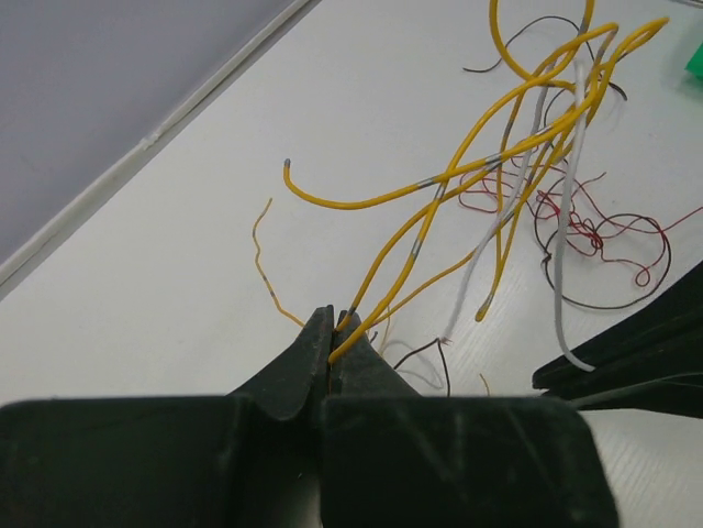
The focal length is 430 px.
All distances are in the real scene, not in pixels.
Measured point to point, the spot at pixel 222,138 and the spot at pixel 487,455 are fifty-four centimetres apart.
Measured point to point, the spot at pixel 455,321 and the spot at pixel 591,301 are twelve centimetres apart.
Measured point to point, the spot at pixel 358,79 and the spot at pixel 154,279 are thirty-three centimetres apart.
The spot at pixel 350,228 lies at roughly forty-three centimetres from the camera.
The distance from the camera to the spot at pixel 222,138 comes out to fifty-two centimetres.
